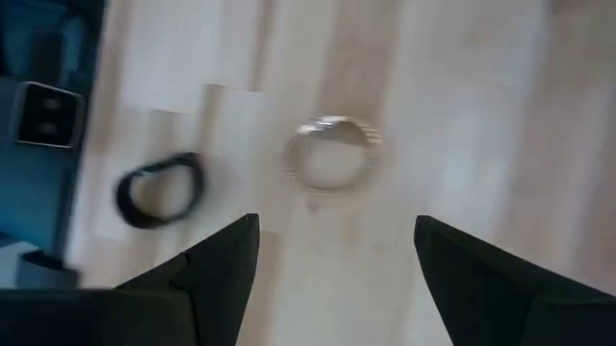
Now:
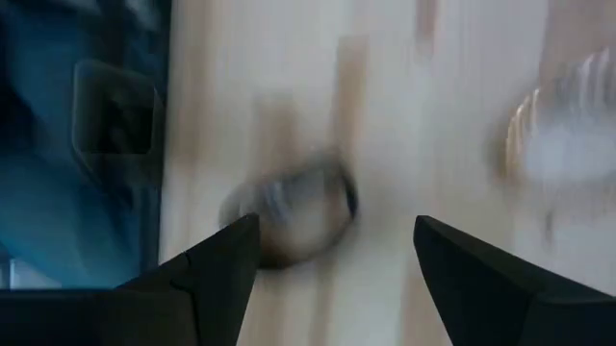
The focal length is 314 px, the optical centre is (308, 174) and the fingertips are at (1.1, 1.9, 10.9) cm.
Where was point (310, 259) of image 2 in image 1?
[177, 218]
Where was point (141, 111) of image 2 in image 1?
[68, 113]
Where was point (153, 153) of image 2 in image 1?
[74, 142]
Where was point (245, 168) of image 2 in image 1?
[137, 156]
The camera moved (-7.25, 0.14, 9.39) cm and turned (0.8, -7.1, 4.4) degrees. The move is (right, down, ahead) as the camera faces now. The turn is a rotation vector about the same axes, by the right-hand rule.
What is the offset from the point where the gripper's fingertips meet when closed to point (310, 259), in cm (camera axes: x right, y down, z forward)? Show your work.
Same point in image 1: (177, 218)
Lens distortion: small
With the camera's turn undone = (177, 218) rotated by (-0.8, 7.1, -4.4) degrees = (224, 229)
Shift in x = 224 − 310 = -86 px
Pixels from centre = 224 − 308 = -84 px
Depth = (focal length × move right − pixels from centre × move ahead) ÷ shift = (314 × (-7.25) − (-84) × 9.39) ÷ (-86) = (-2276.5 − (-788.76)) ÷ (-86) = -1487.74 ÷ (-86) = 17.3 cm
Right of the camera = (x − centre x) × depth ÷ focal length = (310 − 308) × 17.3 ÷ 314 = 0.1 cm
Down from the camera = (y − centre y) × depth ÷ focal length = (259 − 174) × 17.3 ÷ 314 = 4.7 cm
From the fingertips = (right, down, depth) − fingertips = (0.1, 4.7, 17.3) − (1.1, 1.9, 10.9) = (-1.0, 2.8, 6.4) cm
Between the fingers? no
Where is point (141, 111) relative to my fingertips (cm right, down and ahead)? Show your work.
Same point in image 1: (68, 113)
Lens distortion: small, but there's too little parallax to triangulate reliably
Estimated depth ≈ 16.9 cm
Right of the camera = (x − centre x) × depth ÷ focal length = (141 − 308) × 16.9 ÷ 314 = -9.0 cm
Down from the camera = (y − centre y) × depth ÷ focal length = (111 − 174) × 16.9 ÷ 314 = -3.4 cm
From the fingertips = (right, down, depth) − fingertips = (-9.0, -3.4, 16.9) − (1.1, 1.9, 10.9) = (-10.1, -5.3, 6.0) cm
Between the fingers? no
